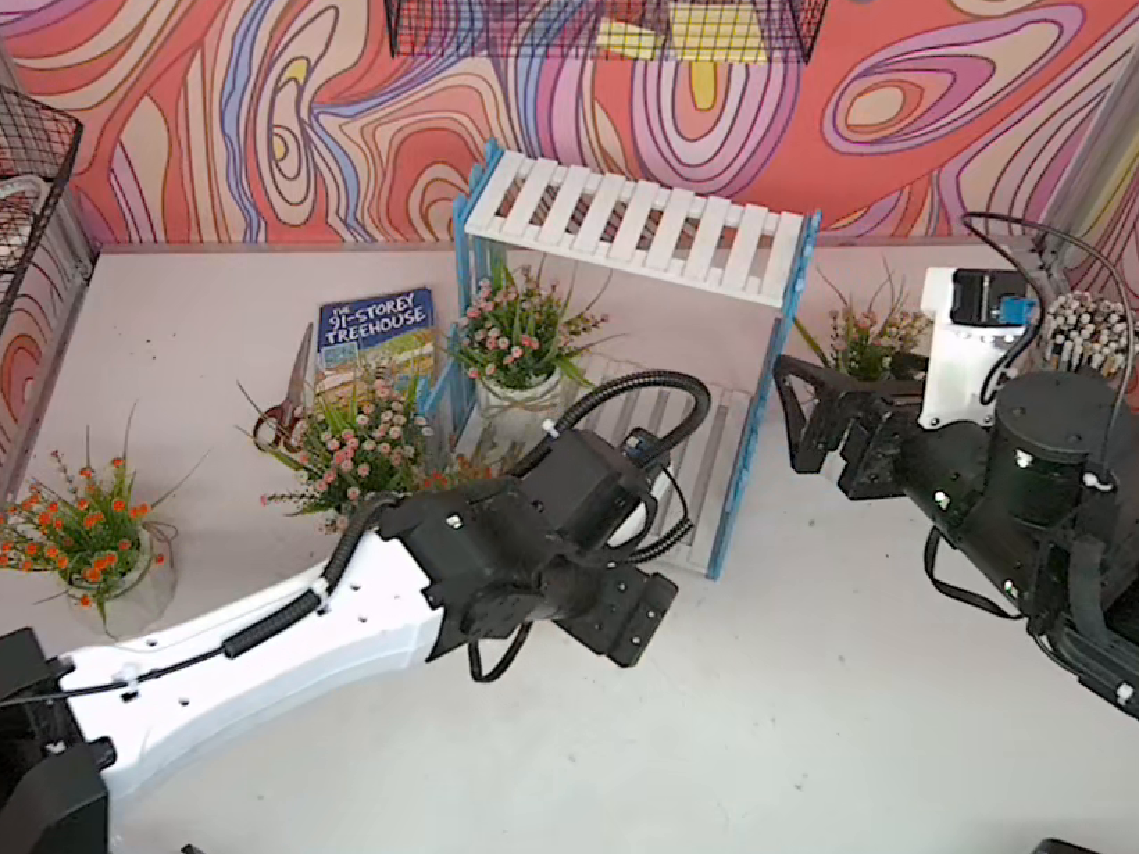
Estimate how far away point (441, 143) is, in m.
1.15
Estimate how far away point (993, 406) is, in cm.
48.7
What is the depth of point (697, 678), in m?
0.90
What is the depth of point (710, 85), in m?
1.11
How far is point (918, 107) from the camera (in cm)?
113.8
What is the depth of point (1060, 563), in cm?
49.4
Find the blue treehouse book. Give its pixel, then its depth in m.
(360, 343), 1.110 m
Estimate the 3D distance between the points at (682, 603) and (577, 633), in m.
0.27
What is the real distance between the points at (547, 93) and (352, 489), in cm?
51.0
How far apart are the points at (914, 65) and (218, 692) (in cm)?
95.3
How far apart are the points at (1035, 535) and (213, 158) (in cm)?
95.8
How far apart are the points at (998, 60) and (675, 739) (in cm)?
77.5
